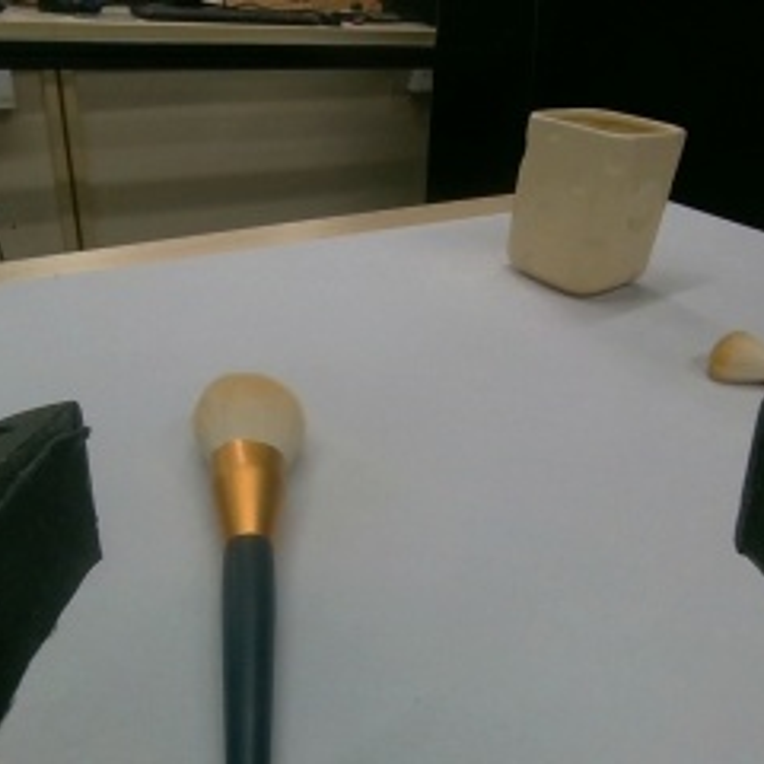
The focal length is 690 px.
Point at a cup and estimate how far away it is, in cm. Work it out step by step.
Pixel: (603, 154)
Edges: (516, 187), (660, 216)
Size in the image = √((660 - 516)² + (216 - 187)²) = 147 px
True size ≈ 9.6 cm
Depth = focal length · true size / size in the image = 690 · 9.6 / 147 = 45.1 cm
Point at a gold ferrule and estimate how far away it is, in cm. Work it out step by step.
Pixel: (246, 459)
Edges: (214, 488), (281, 488)
Size in the image = 281 - 214 = 67 px
True size ≈ 2.4 cm
Depth = focal length · true size / size in the image = 690 · 2.4 / 67 = 24.7 cm
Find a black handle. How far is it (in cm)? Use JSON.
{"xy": [249, 577], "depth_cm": 21.4}
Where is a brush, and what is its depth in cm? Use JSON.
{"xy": [746, 361], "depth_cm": 37.4}
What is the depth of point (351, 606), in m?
0.229
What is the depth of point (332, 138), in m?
1.765
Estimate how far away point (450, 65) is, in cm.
140.0
